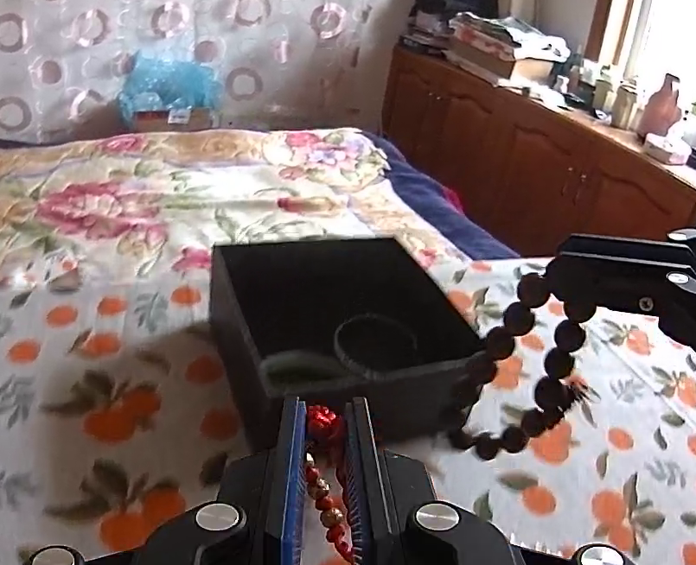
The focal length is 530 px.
Distance from camera to the spot at pixel x=125, y=63: does it exceed 100 inches?

no

Distance from camera to the spot at pixel x=9, y=296: does it exceed 7 inches?

yes

Distance from camera to the spot at pixel x=427, y=49: does it exceed 55 inches?

yes

Distance from camera to the spot at pixel x=15, y=206: does it exceed 20 inches?

yes

